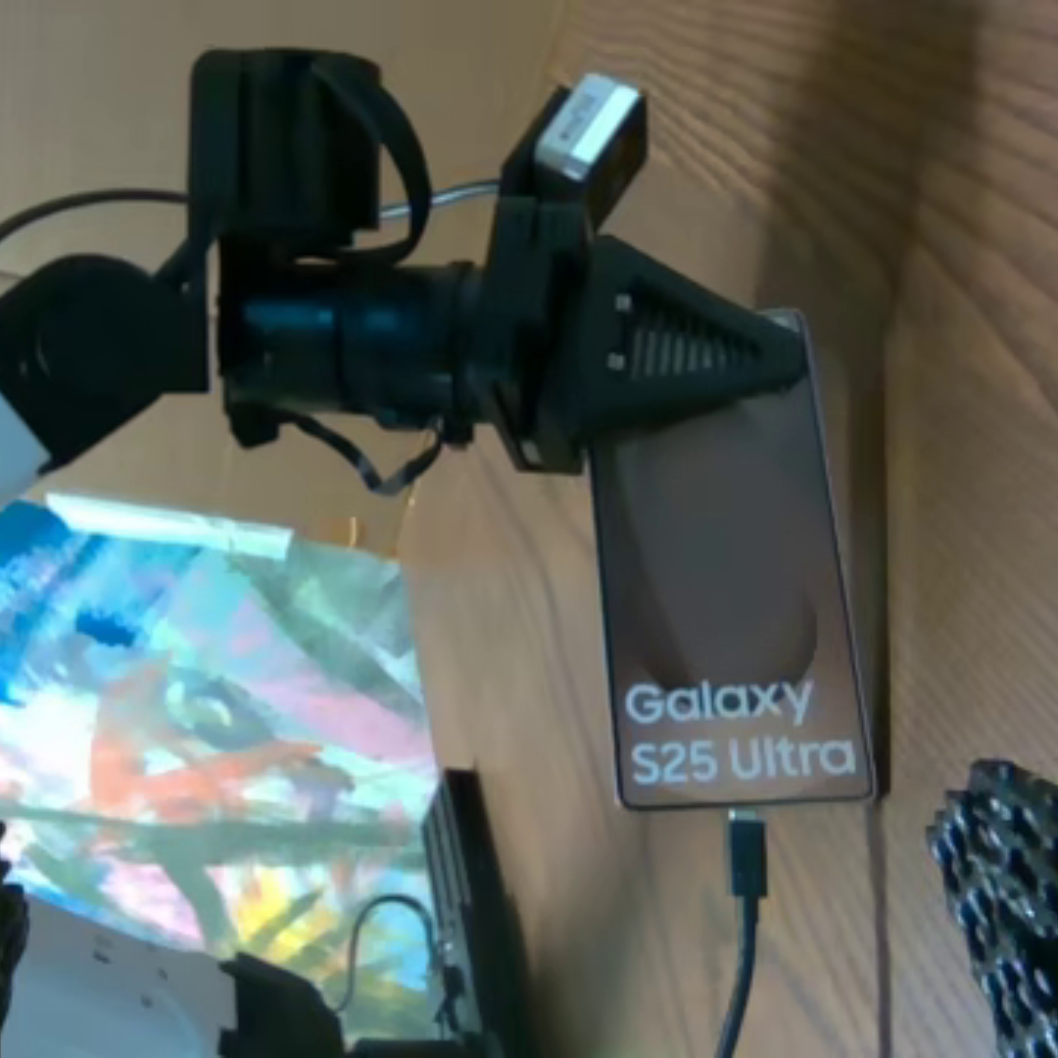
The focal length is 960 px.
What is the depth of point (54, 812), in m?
1.137
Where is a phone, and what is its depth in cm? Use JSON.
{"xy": [733, 677], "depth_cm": 29.1}
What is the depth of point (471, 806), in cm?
60.8
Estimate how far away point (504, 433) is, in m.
0.331
